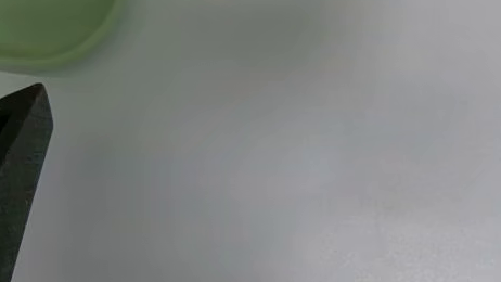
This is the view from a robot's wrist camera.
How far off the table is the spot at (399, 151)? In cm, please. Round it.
0

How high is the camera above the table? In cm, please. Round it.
26

